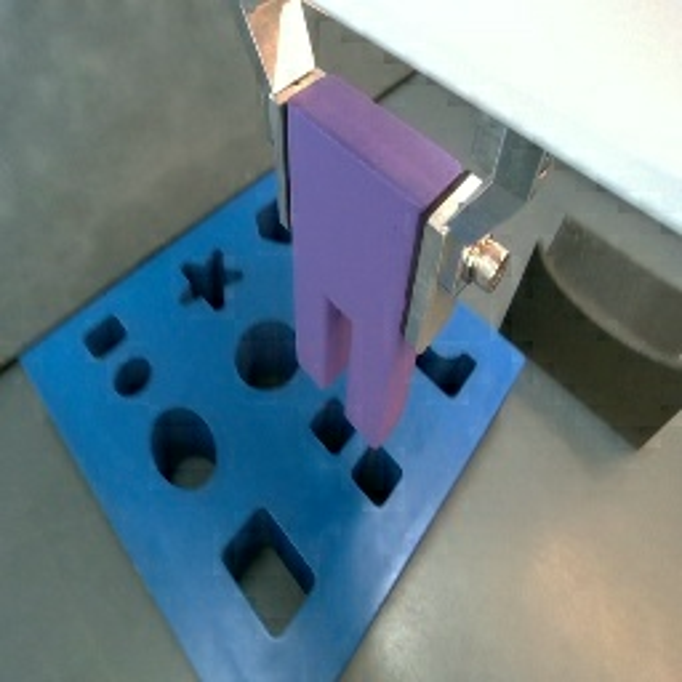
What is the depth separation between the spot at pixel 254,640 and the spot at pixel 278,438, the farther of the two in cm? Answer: 4.8 centimetres
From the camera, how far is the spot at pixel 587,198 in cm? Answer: 44.5 centimetres
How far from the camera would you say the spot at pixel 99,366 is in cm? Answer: 25.7 centimetres
